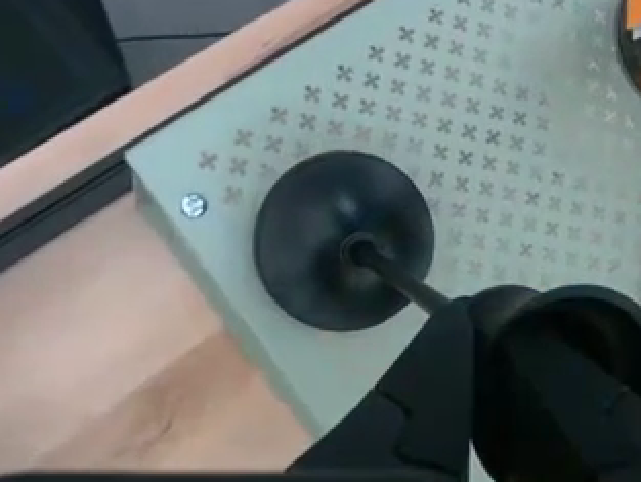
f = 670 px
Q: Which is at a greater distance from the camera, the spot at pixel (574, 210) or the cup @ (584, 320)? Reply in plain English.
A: Comparing the cup @ (584, 320) and the spot at pixel (574, 210), the more distant object is the spot at pixel (574, 210).
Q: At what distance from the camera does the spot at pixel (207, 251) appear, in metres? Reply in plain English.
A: The spot at pixel (207, 251) sits 0.261 metres from the camera.
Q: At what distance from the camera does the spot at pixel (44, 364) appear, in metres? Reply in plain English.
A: The spot at pixel (44, 364) appears at a camera distance of 0.404 metres.
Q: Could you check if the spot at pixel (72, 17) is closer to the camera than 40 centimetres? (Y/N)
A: N
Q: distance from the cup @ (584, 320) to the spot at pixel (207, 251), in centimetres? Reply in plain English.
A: The distance of the cup @ (584, 320) from the spot at pixel (207, 251) is about 18.4 centimetres.
